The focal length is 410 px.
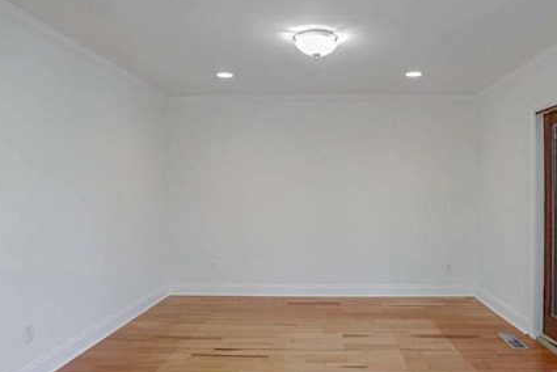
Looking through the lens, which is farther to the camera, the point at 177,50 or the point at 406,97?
the point at 406,97

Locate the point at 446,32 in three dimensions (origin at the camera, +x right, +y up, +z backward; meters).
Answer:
(1.23, 1.12, -2.85)

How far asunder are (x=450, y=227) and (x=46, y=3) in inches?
176

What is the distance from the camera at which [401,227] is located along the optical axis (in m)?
4.94

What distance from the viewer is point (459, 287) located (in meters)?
4.84

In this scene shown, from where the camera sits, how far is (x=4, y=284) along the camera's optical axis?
9.14ft

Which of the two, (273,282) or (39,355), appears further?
(273,282)

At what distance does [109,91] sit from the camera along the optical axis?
401 centimetres

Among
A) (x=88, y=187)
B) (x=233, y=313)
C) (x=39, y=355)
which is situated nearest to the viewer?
(x=39, y=355)

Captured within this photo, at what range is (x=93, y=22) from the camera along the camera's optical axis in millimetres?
3023

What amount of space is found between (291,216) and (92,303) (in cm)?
233

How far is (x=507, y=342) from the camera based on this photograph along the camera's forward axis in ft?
11.0

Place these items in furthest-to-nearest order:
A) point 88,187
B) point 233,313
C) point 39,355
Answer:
point 233,313 > point 88,187 > point 39,355

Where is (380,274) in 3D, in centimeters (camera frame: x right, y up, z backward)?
(130, -111, -498)

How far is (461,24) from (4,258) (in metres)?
3.38

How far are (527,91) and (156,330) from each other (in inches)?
164

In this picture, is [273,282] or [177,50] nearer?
[177,50]

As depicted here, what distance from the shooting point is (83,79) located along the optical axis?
3618 mm

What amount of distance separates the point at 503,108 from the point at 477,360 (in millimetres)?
2589

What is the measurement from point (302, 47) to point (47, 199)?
2.17 m

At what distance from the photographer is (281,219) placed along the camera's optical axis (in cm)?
514

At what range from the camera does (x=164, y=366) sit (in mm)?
3237

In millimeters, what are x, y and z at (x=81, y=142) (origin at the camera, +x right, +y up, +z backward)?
(-1612, 363, -3606)
